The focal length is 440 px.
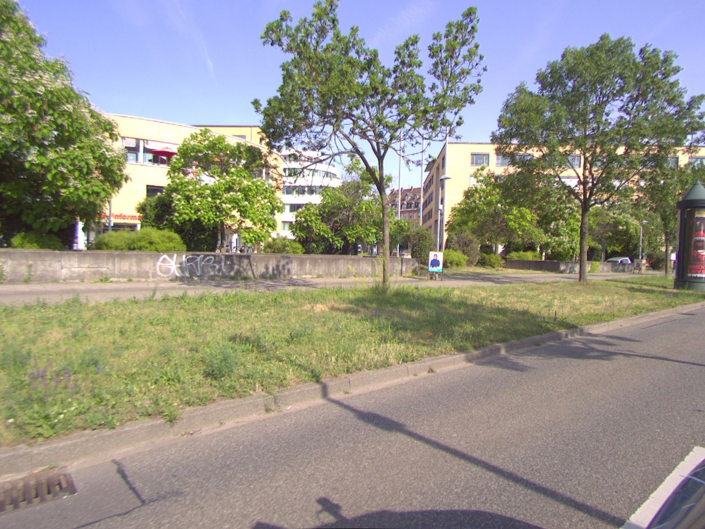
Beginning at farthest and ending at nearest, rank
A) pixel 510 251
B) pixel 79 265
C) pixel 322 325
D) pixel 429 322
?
pixel 510 251 → pixel 79 265 → pixel 429 322 → pixel 322 325

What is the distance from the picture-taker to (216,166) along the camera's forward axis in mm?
20281

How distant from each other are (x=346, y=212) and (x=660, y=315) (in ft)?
58.4

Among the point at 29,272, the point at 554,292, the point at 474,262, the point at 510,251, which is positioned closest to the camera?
the point at 29,272

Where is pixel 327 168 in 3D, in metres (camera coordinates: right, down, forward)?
(-0.69, -2.55, 12.04)

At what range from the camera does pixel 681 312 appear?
44.1 feet

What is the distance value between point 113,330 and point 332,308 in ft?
14.5

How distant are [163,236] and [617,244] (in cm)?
4992

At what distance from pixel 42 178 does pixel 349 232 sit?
15743mm

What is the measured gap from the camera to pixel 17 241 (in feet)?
50.0

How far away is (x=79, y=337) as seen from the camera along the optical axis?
19.1 feet

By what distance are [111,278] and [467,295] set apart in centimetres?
1074

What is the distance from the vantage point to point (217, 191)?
63.1 ft

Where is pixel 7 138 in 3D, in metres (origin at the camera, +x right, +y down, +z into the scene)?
(-10.38, -3.64, 13.04)

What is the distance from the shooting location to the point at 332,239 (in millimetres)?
25082

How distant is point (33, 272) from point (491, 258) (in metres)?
30.6

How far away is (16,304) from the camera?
7651mm

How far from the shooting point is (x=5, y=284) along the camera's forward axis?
1121 cm

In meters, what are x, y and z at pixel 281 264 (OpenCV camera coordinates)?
(-2.77, 0.01, 17.01)

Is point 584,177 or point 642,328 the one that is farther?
point 584,177

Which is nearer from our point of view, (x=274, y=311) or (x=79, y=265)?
(x=274, y=311)

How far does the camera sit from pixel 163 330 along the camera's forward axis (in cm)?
678
